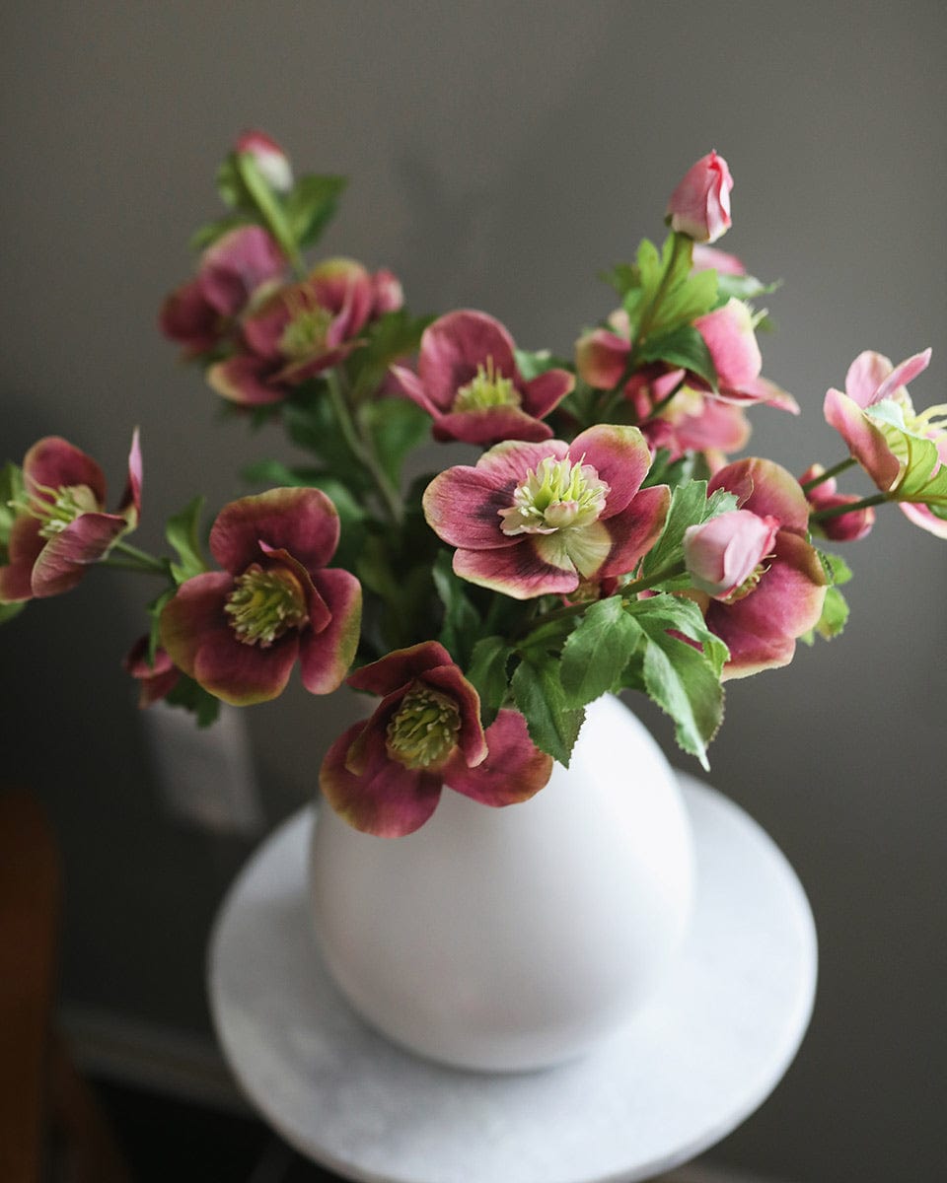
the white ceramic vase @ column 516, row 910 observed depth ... 66.1 cm.
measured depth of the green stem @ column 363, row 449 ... 73.0 cm.
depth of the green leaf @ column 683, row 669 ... 53.6 cm.
